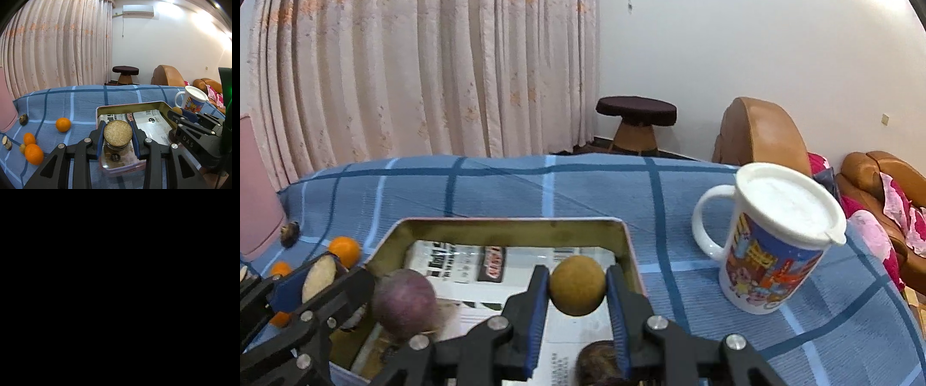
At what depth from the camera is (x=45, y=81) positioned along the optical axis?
2.665 feet

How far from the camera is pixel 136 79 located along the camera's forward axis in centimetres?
246.0

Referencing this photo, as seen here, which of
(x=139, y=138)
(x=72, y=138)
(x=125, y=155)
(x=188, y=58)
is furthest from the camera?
(x=188, y=58)

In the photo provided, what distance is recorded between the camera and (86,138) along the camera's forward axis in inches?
3.00

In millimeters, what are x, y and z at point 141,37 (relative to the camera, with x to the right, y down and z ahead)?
(652, -1646, 1845)

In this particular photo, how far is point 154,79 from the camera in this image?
6.011ft

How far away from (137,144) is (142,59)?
2.465 meters

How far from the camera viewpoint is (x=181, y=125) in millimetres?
93

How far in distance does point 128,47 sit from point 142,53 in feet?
1.378

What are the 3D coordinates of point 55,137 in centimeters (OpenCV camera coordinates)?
(-15.0, 9.1, 16.6)

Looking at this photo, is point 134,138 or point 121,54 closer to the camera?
point 134,138

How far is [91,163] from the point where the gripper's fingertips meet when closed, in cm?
9.4

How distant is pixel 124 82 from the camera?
2.046m

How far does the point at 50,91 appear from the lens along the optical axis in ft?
0.826

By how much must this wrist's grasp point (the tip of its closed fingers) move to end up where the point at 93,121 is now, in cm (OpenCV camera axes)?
(-6.2, 2.3, 10.3)

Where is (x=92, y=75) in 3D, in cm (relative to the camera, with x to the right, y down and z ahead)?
(-51.5, -49.9, 175.9)

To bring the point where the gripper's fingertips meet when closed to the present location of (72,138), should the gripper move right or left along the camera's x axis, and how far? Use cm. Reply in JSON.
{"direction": "left", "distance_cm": 10.2}

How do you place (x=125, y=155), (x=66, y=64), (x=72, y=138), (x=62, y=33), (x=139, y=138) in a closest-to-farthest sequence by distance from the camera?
(x=139, y=138) → (x=125, y=155) → (x=72, y=138) → (x=62, y=33) → (x=66, y=64)

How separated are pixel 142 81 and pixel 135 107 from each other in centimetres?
238.8

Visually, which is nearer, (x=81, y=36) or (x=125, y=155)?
(x=125, y=155)

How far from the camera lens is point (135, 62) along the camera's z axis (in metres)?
2.268

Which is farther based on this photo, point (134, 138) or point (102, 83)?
point (102, 83)

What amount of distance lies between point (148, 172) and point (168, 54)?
2.539m

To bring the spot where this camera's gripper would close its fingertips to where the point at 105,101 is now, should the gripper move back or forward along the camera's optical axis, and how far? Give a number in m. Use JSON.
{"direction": "forward", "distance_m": 0.136}

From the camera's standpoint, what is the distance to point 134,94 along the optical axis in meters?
0.285

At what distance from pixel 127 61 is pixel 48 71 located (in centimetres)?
201.0

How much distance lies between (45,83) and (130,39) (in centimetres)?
220.9
